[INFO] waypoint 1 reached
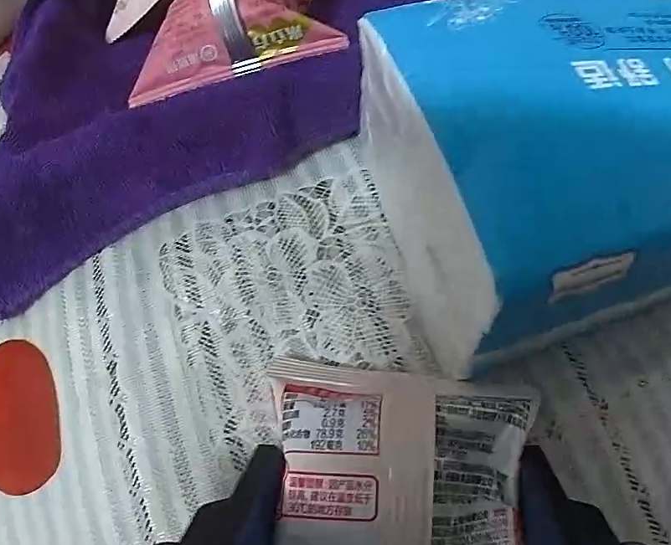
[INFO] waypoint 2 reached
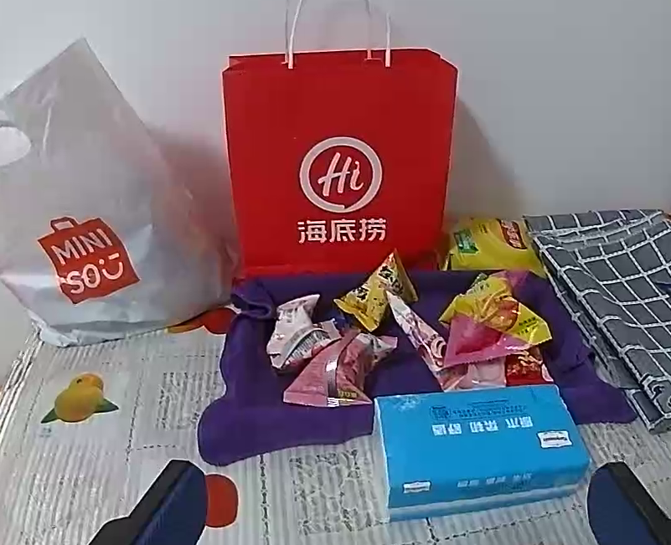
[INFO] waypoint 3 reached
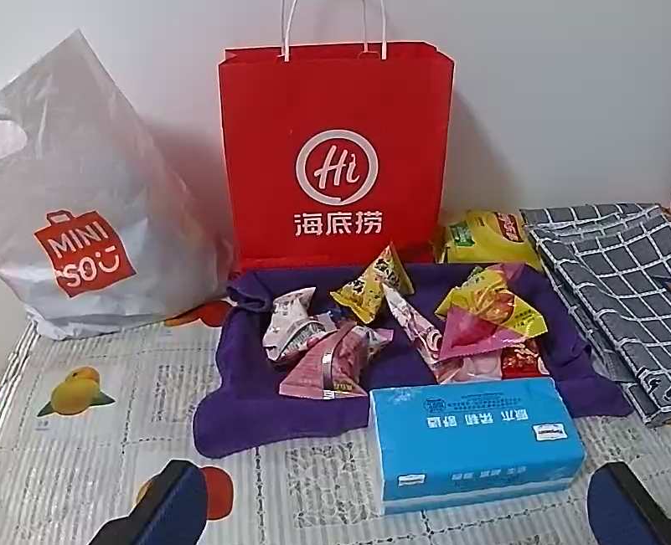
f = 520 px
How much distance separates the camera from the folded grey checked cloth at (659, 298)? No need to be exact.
54 cm
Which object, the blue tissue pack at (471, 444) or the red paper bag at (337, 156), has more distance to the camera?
the red paper bag
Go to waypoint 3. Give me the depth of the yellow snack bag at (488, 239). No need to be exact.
62 cm
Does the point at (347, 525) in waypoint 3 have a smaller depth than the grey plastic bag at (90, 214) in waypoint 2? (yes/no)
yes
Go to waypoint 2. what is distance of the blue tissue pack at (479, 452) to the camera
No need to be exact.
34 cm
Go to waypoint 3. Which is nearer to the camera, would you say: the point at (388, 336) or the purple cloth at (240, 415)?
the purple cloth at (240, 415)
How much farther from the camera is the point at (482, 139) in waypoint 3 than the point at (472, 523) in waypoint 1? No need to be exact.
56 cm
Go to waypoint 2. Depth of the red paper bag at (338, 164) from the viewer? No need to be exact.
52 cm
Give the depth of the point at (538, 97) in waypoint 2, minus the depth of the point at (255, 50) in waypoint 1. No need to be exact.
46 cm
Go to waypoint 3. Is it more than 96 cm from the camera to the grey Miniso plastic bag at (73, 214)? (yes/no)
no
